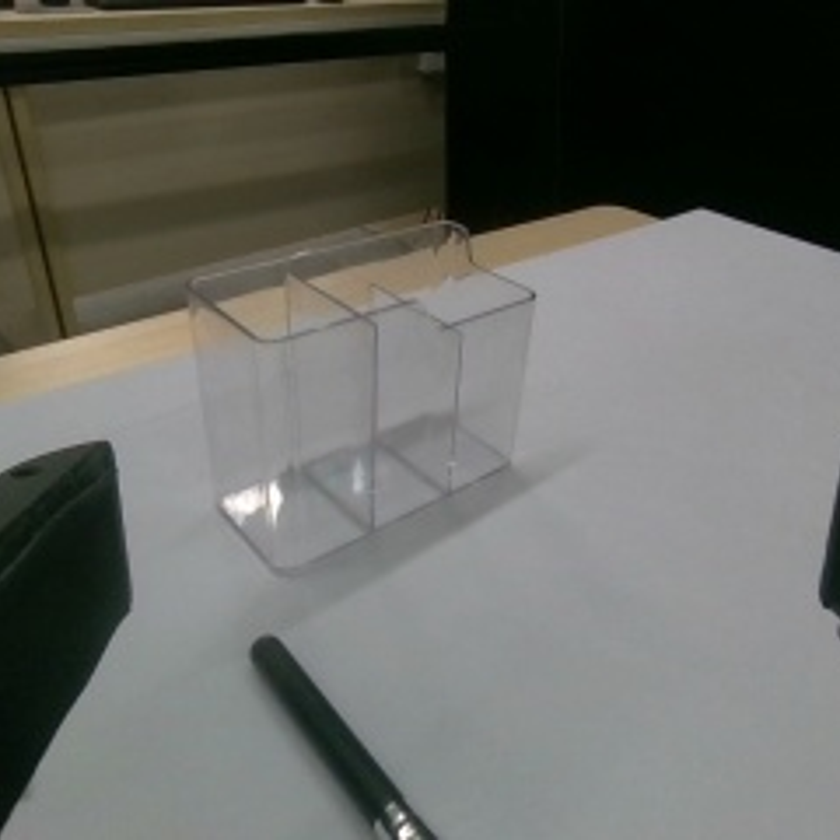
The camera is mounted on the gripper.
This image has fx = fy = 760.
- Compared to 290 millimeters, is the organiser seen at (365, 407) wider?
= no
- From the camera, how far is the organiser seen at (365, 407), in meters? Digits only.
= 0.273
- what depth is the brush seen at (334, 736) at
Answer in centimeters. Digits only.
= 22.2
